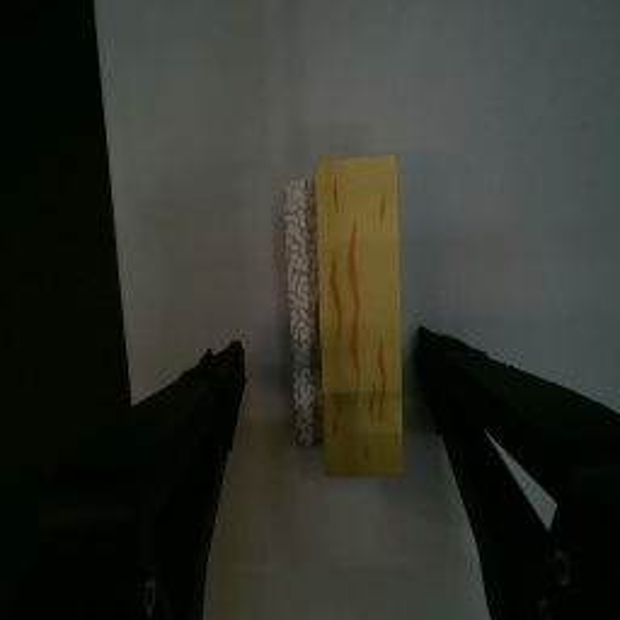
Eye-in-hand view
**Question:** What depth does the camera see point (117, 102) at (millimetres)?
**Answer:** Roughly 162 millimetres from the viewpoint.

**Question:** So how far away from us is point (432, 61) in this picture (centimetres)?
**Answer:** Approximately 14.5 centimetres.

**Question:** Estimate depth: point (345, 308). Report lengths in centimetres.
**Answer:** Estimated at 12.4 centimetres.

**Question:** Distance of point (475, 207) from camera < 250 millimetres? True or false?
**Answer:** true

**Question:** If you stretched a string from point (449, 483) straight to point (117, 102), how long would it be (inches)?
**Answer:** Estimated: 7.2 inches.

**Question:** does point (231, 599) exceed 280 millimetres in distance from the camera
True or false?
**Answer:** false

